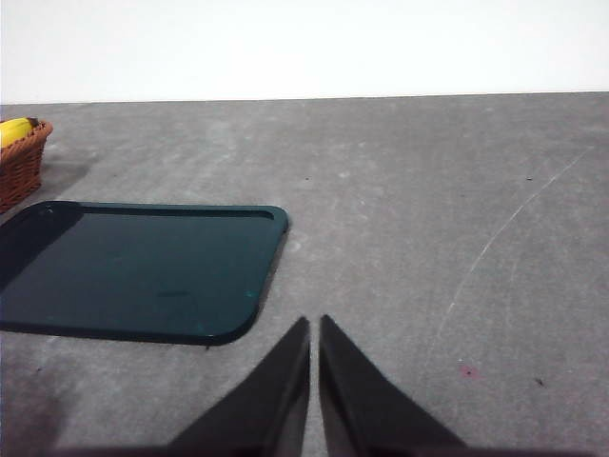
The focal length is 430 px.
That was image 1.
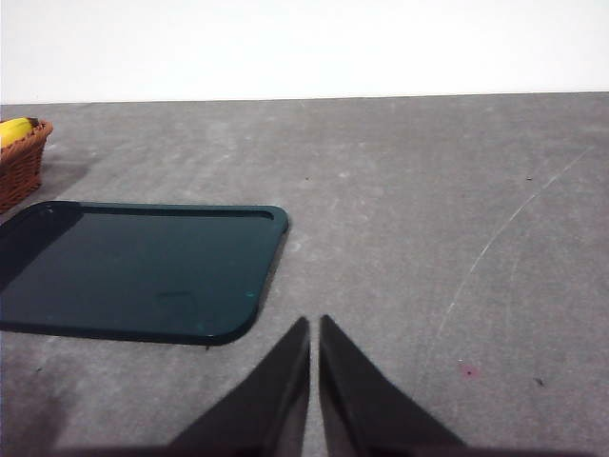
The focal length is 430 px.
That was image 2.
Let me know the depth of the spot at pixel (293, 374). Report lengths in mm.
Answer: 88 mm
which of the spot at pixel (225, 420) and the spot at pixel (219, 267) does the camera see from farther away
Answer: the spot at pixel (219, 267)
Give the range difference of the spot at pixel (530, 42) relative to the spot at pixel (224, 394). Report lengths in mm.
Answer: 372 mm
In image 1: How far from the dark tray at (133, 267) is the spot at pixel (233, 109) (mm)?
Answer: 406 mm
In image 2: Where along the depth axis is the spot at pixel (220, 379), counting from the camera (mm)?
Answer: 253 mm
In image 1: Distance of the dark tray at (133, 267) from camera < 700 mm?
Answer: yes
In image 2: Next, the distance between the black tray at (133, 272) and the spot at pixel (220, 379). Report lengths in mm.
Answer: 133 mm
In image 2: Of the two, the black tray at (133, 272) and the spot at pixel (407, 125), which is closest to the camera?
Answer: the black tray at (133, 272)
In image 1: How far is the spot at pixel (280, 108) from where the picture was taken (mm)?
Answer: 676 mm
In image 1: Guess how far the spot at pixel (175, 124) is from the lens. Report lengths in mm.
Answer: 639 mm
